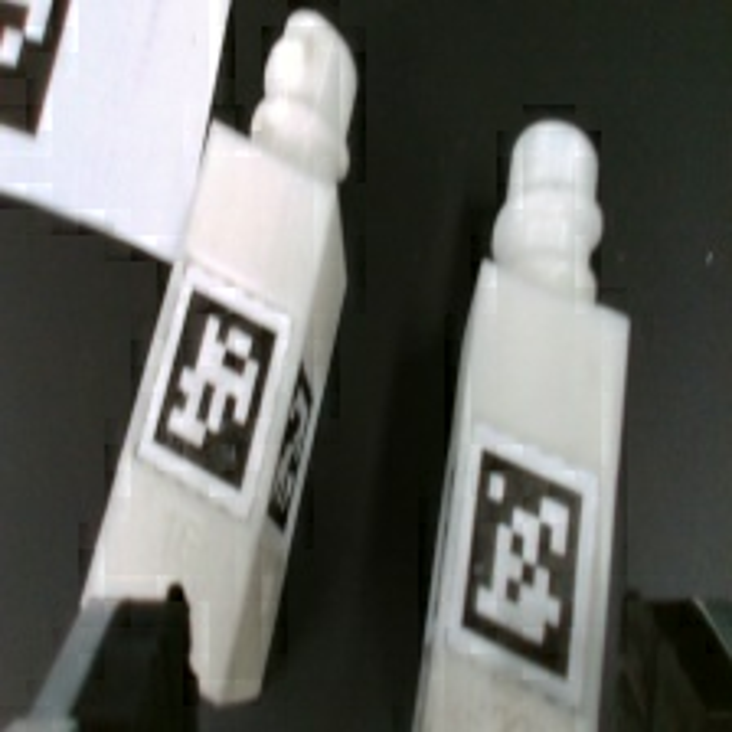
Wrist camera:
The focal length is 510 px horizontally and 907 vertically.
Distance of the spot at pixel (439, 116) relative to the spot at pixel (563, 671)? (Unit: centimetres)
9.0 cm
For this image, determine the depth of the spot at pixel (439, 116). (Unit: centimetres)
14.7 cm
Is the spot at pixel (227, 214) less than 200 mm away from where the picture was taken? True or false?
True
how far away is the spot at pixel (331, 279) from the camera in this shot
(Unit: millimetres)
120 mm
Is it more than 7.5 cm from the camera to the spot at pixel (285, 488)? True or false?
True
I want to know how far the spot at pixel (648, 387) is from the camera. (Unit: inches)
5.2 in
